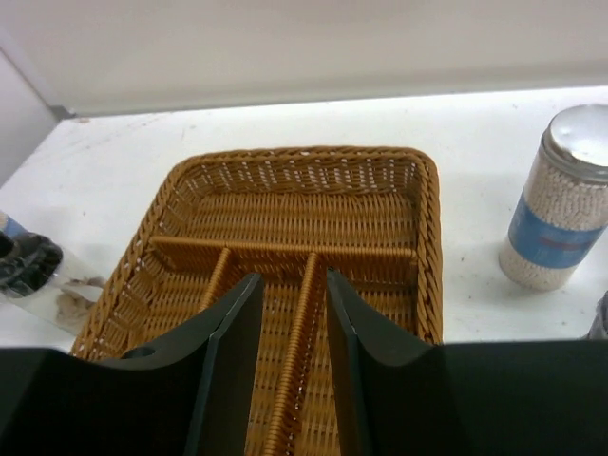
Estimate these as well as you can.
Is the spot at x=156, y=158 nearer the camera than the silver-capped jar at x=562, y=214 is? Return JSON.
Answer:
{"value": false}
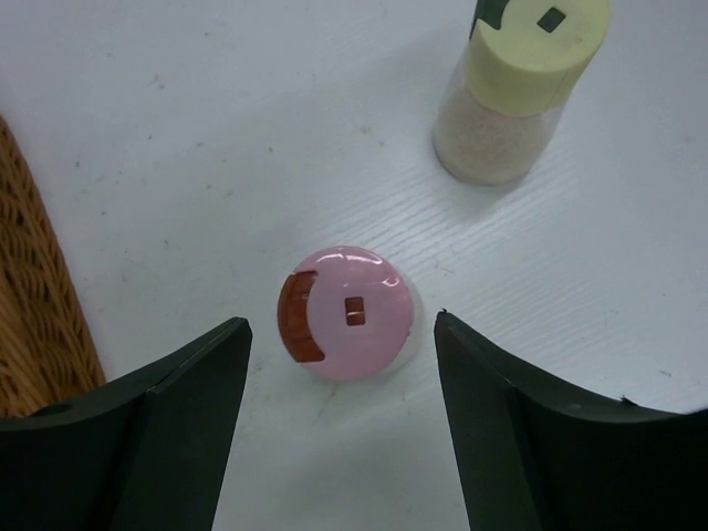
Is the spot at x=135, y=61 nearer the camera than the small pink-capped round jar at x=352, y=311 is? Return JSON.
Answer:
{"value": false}
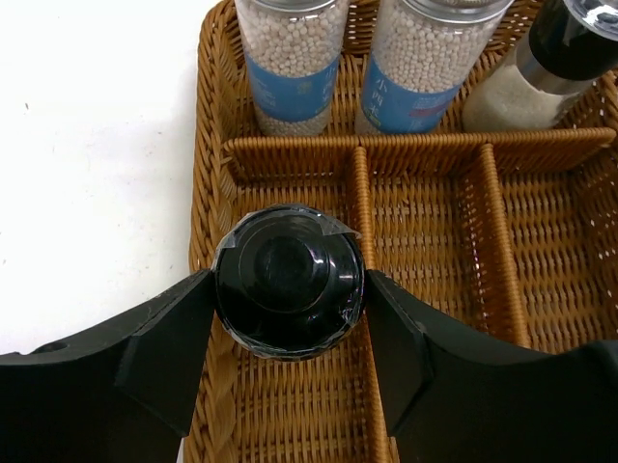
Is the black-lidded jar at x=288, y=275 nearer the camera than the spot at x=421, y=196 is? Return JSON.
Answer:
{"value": true}
